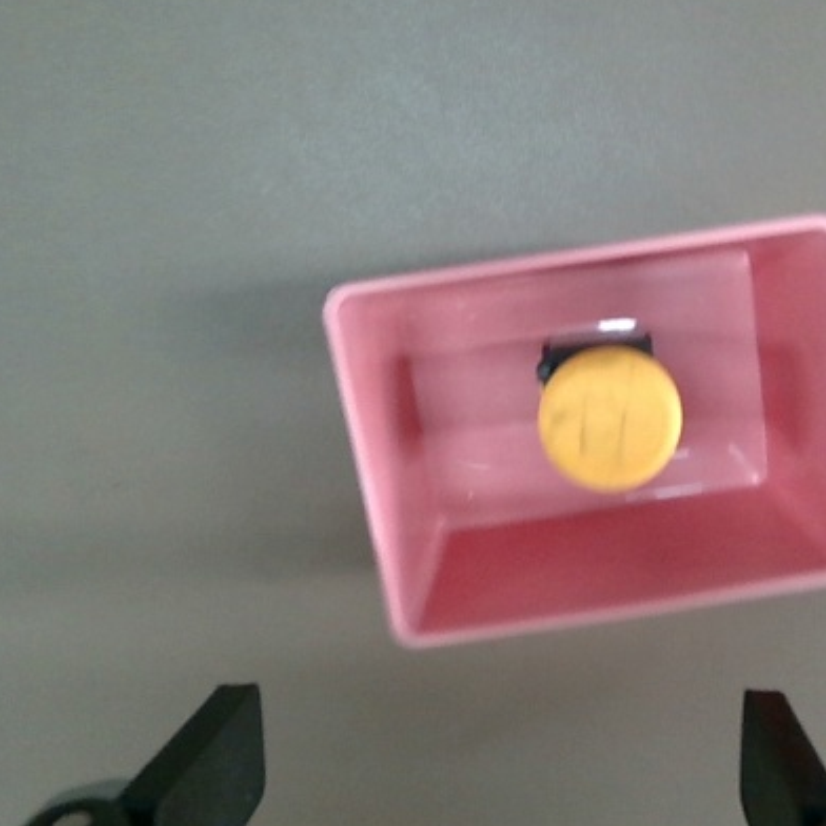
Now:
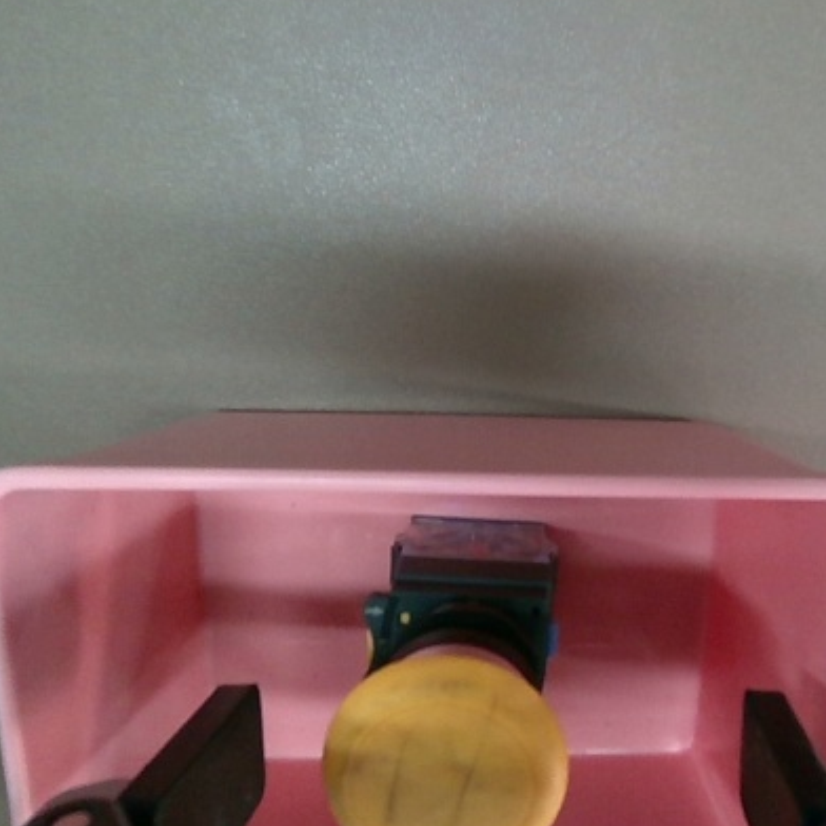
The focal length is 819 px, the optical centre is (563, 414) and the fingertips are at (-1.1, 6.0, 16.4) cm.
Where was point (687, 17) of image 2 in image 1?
out of view
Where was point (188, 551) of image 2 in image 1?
[409, 382]
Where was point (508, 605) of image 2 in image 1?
[625, 341]
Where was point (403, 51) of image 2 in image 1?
[495, 25]
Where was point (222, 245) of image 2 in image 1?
[399, 174]
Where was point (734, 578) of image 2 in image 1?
[772, 337]
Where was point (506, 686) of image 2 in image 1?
[636, 356]
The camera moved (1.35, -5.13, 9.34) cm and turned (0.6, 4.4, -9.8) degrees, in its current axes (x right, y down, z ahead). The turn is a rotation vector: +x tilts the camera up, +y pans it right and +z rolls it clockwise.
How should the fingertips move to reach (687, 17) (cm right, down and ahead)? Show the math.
In image 1: out of view, so can't triangulate
Depth by eye ≈ 18.0 cm
Right of the camera = (x - centre x) * depth / focal length = (687 - 563) * 18.0 / 819 = 2.7 cm
Down from the camera = (y - centre y) * depth / focal length = (17 - 414) * 18.0 / 819 = -8.7 cm
From the fingertips = (right, down, depth) - fingertips = (2.7, -8.7, 18.0) - (-1.1, 6.0, 16.4) = (3.8, -14.7, 1.6) cm
Between the fingers? no
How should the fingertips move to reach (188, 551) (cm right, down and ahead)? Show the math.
In image 1: (409, 382)
Lens distortion: small
Without the rotation = (409, 382) rotated by (-0.6, -4.4, 9.8) degrees = (350, 358)
Disparity in y = 358 - 551 = -193 px
Pixels from centre = 358 - 414 = -56 px
Depth = (focal length * move down - pixels from centre * move ahead) / disparity = (819 * (-5.13) - (-56) * 9.34) / (-193) = (-4201.47 - (-523.04)) / (-193) = -3678.43 / (-193) = 19.1 cm
Right of the camera = (x - centre x) * depth / focal length = (188 - 563) * 19.1 / 819 = -8.7 cm
Down from the camera = (y - centre y) * depth / focal length = (551 - 414) * 19.1 / 819 = 3.2 cm
From the fingertips = (right, down, depth) - fingertips = (-8.7, 3.2, 19.1) - (-1.1, 6.0, 16.4) = (-7.6, -2.8, 2.7) cm
Between the fingers? no
